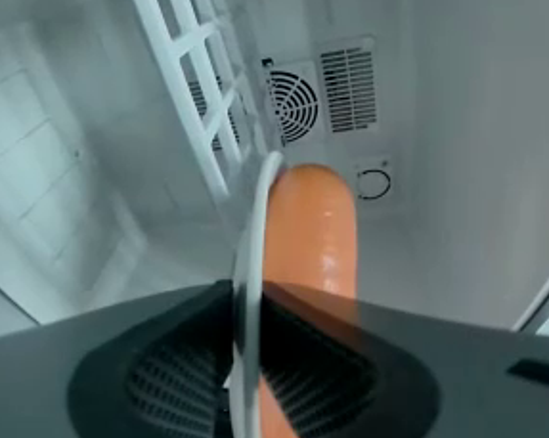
Is the spot at pixel 322,257 or is the spot at pixel 417,209 the farther one from the camera? spot at pixel 417,209
What's the front-to-back distance from the spot at pixel 18,117 to the spot at pixel 65,92, relative to the camera in centimetres? Roughly is fine. Just the number. 5
Estimate how far from the lens the carrot at pixel 310,278 is. [centimetres] Roughly is fine. Just the number. 14
